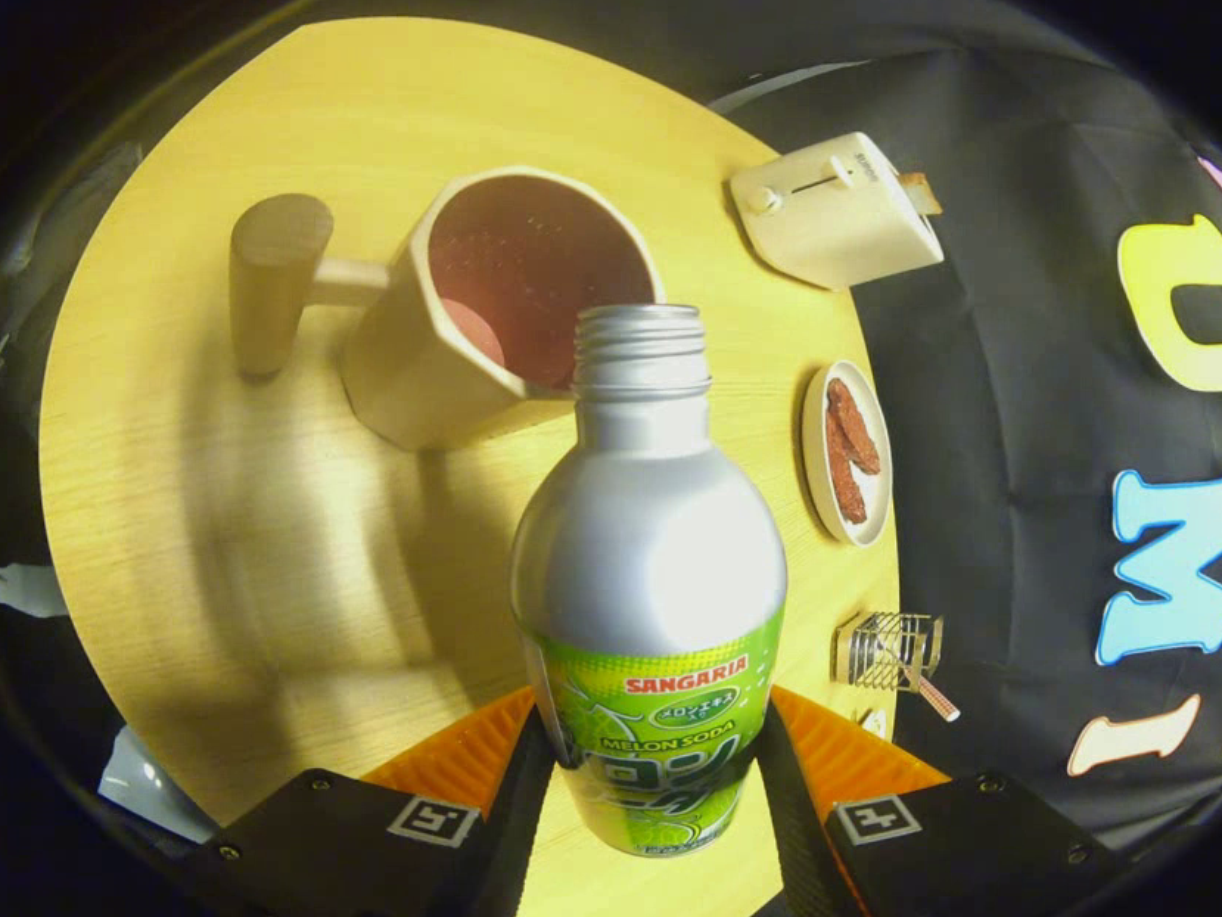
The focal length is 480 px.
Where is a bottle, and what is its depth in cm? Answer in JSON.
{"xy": [647, 540], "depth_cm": 8.4}
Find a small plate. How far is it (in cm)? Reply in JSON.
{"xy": [876, 485], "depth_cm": 51.9}
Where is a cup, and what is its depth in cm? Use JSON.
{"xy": [522, 252], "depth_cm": 15.0}
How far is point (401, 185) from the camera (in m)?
0.188
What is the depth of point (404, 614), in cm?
18.4
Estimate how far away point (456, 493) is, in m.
0.206
